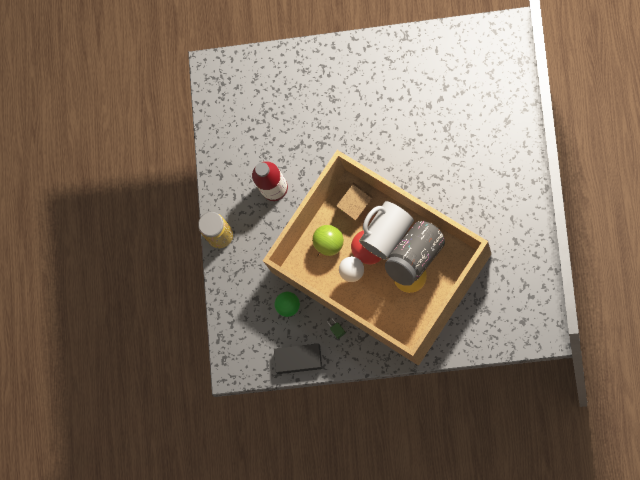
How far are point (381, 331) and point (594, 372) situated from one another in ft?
2.944

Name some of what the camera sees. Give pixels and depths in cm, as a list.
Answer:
- ball (351, 269): 432.9 cm

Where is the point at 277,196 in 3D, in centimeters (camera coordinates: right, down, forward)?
(-9.7, -9.9, 446.0)

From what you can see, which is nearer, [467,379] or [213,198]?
[213,198]

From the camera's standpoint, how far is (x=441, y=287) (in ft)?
14.370

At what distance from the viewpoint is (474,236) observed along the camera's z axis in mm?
4276

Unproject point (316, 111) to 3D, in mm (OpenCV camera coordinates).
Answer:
(-8, -297, 4527)

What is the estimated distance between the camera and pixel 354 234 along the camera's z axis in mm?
4440

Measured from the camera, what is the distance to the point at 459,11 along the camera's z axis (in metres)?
5.230

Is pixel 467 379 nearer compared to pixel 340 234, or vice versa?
pixel 340 234

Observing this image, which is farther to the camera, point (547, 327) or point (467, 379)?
point (467, 379)

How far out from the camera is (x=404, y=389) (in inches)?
197.16

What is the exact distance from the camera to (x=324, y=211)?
14.644ft

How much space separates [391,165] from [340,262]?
0.830 ft

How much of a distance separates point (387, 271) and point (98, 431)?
1.173m

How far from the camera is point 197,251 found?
5180 mm

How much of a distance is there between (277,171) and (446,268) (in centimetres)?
43.6

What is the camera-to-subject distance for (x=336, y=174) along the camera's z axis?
443.5 centimetres
